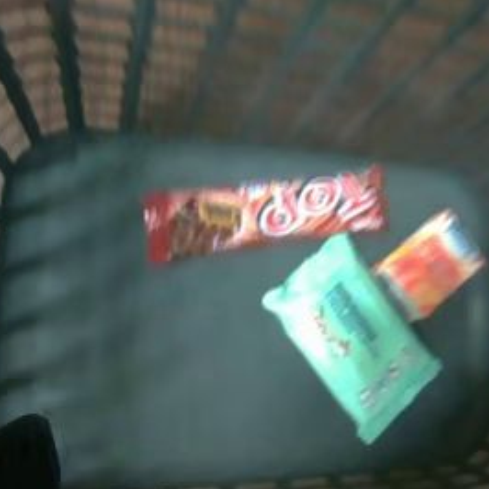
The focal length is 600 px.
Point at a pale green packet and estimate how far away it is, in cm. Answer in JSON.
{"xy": [353, 337], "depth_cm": 42.9}
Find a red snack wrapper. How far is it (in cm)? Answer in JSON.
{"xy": [203, 221], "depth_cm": 40.4}
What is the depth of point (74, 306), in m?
0.384
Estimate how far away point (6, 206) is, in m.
0.369
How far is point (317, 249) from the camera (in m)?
0.444
